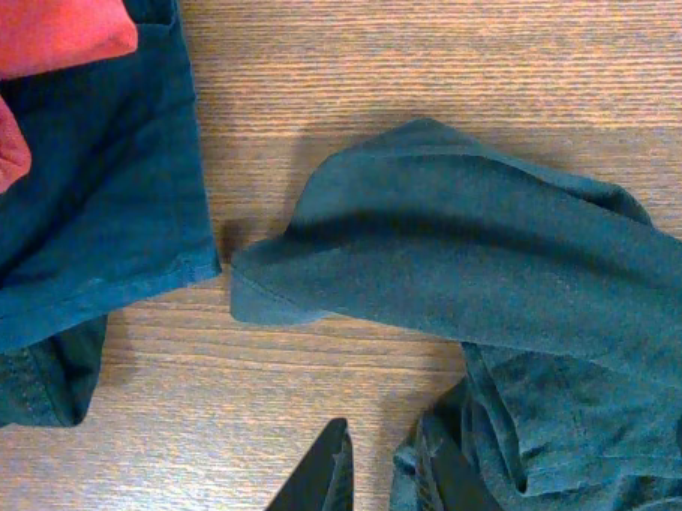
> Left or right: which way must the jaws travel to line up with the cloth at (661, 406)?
right
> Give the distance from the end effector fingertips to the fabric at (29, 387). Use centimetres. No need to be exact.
roughly 18 cm
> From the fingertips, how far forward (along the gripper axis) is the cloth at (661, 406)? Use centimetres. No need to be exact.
roughly 8 cm
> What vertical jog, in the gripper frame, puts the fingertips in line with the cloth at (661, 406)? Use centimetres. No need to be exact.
down by 6 cm
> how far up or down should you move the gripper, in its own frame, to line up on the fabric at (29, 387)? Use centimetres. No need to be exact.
down by 6 cm
